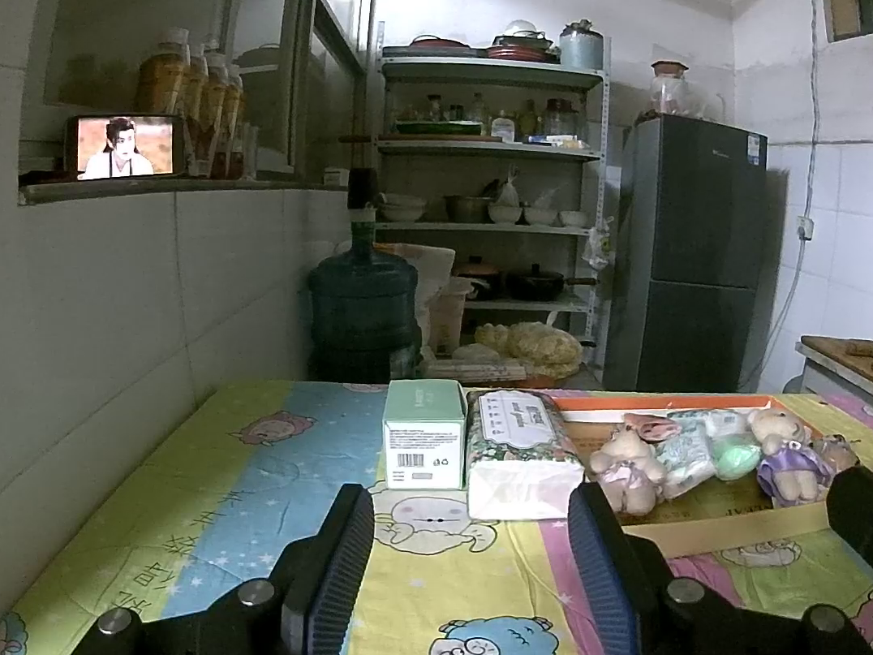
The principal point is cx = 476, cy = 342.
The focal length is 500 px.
Input: What are the camera-frame x, y, z coordinates of the phone, in cm? The axes are x right, y down, z forward.
Output: [-35.6, -22.2, 38.2]
Input: From the gripper camera's point of view, where exactly is the tissue pack? Please answer with x, y, z in cm using the axes x right, y down, z forward.
Output: [3.3, 6.6, 35.3]
